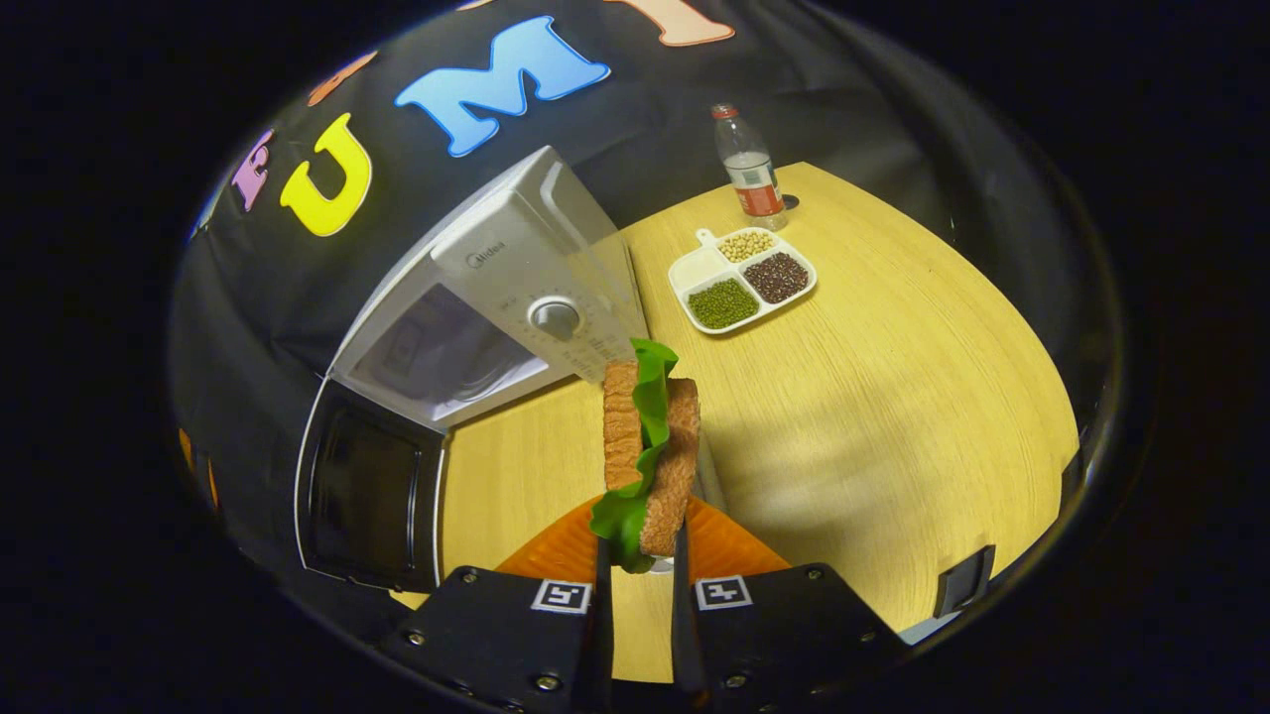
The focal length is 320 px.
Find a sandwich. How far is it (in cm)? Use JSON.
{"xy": [650, 400], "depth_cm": 11.2}
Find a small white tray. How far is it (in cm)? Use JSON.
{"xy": [702, 266], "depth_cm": 37.7}
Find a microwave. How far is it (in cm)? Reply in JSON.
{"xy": [500, 310], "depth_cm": 24.9}
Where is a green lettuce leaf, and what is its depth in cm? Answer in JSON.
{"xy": [619, 512], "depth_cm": 10.7}
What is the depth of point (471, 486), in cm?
40.2
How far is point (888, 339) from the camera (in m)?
0.229
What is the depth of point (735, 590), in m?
0.060
